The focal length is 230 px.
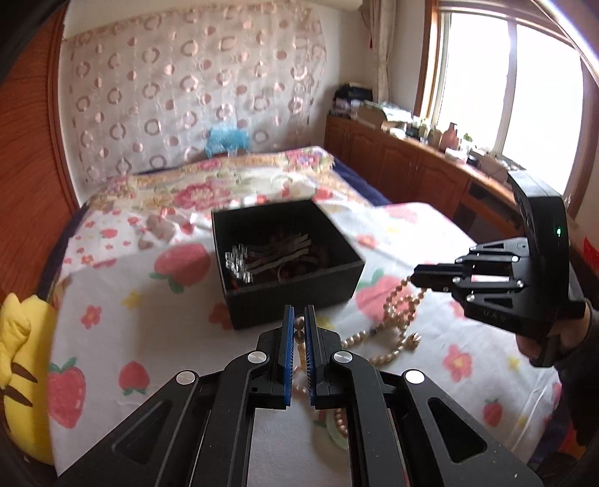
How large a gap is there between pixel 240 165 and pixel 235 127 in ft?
2.752

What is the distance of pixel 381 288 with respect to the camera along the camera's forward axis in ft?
0.845

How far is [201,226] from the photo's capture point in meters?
0.751

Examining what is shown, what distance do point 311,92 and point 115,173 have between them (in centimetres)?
187.9

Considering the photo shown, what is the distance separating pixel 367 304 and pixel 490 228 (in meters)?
1.455

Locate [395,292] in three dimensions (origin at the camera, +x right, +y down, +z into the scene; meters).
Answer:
(0.111, 0.044, 0.249)

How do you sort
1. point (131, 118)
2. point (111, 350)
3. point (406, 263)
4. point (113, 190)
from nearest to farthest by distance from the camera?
point (111, 350)
point (406, 263)
point (113, 190)
point (131, 118)

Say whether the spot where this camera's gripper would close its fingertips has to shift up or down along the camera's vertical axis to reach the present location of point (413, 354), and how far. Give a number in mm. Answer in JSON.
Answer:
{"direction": "down", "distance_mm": 64}

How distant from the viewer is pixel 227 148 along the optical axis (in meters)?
1.696

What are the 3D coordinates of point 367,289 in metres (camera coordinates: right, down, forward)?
(0.077, 0.039, 0.255)

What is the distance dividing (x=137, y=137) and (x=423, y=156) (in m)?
2.125

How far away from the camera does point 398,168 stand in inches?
56.21

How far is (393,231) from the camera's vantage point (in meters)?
0.351

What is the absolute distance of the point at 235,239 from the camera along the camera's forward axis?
272 mm

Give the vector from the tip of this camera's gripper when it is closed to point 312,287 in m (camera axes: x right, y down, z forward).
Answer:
(0.012, -0.007, 0.067)

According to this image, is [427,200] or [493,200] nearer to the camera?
[493,200]

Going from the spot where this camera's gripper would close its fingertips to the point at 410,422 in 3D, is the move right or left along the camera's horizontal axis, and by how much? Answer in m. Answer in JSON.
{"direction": "right", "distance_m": 0.031}

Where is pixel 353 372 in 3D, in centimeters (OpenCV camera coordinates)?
(1.7, 3.7, 6.5)

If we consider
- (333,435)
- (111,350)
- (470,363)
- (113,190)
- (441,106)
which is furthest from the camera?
(441,106)

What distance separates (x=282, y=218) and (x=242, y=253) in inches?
2.54

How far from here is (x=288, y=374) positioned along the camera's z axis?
70 mm

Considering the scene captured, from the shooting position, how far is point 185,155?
166.3cm

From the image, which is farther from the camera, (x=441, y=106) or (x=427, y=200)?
(x=441, y=106)

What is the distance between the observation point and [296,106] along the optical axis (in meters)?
1.765

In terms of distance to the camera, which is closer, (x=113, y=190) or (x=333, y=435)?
(x=333, y=435)

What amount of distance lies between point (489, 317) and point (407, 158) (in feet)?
4.976

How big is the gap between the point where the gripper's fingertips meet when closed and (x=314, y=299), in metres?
0.084
